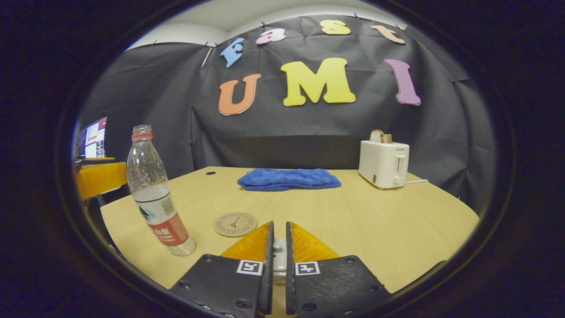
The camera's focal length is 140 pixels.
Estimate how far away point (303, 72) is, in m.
0.619
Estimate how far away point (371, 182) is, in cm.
42.8
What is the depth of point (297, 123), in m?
0.665
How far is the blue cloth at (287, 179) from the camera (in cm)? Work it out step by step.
Real size ≈ 34.9 cm
Edges: (238, 179), (338, 179)
Size in the image = 338 − 238 = 100 px
Depth = focal length × real size / size in the image = 140 × 34.9 / 100 = 48.9 cm
